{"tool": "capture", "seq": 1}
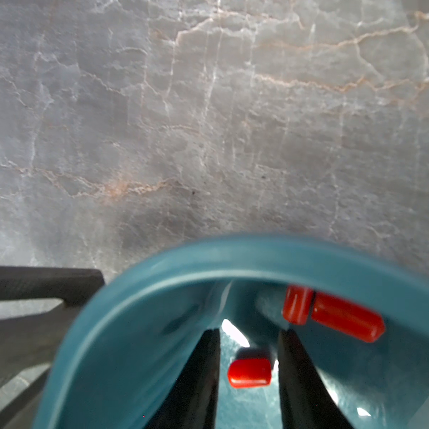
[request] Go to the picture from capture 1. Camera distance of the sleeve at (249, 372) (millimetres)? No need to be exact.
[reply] 104 mm
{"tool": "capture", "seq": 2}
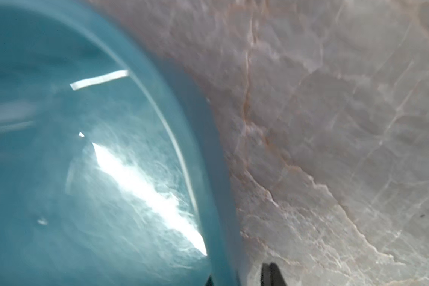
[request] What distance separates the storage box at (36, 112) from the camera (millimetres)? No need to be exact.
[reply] 124 mm
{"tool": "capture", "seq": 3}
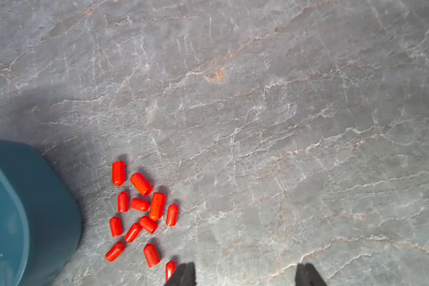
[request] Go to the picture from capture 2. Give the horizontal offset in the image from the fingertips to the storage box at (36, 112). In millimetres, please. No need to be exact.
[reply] left: 102 mm
